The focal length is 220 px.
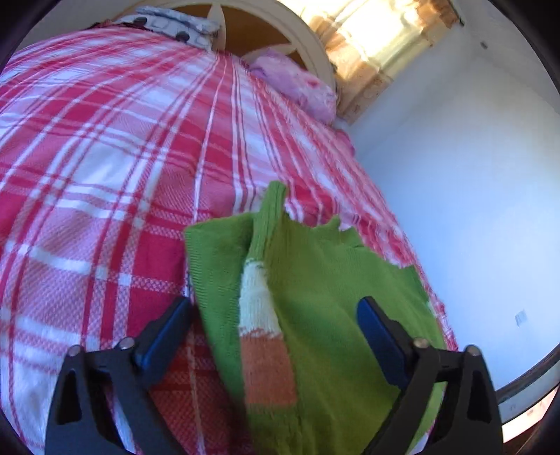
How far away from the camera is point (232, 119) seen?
316mm

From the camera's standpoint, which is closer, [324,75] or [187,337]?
[187,337]

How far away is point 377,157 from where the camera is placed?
80.38 inches

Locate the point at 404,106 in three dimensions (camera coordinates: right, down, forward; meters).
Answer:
(1.400, -1.414, 1.669)

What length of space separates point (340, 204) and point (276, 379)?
31.7 cm

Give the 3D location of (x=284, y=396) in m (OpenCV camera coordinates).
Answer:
(0.005, 0.072, 0.079)

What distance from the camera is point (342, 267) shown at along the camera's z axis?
213mm

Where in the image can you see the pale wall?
(473, 210)

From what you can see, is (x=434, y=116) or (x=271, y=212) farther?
(x=434, y=116)

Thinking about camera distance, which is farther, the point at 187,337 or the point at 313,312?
the point at 313,312

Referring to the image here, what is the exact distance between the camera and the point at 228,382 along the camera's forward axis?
3.46 inches

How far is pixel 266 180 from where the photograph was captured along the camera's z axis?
248mm

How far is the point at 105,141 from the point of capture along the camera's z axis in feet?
0.407

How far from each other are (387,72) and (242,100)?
180.8 cm

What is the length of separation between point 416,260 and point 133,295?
2.681 ft

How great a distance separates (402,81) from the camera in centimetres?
144.5

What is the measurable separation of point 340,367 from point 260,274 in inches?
3.23

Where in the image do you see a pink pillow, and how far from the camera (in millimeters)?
(298, 84), 1046 millimeters

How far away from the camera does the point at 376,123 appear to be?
6.062 ft
